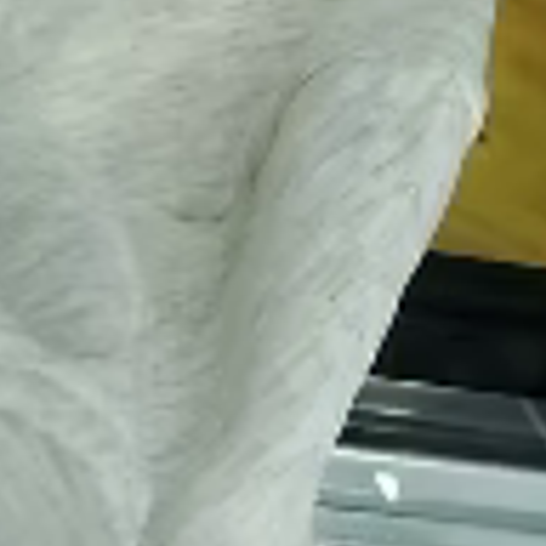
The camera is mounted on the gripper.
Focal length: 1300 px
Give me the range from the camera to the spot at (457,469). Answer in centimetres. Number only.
42.2

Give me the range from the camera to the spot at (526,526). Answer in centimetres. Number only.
43.4

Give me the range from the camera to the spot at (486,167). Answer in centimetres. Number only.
38.0

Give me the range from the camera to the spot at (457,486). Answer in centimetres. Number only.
42.4

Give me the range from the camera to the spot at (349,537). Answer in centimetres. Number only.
42.4

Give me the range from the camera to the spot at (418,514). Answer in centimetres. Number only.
42.5

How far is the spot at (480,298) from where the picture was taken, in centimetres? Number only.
39.8

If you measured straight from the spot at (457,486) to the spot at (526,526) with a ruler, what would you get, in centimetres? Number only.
2.9

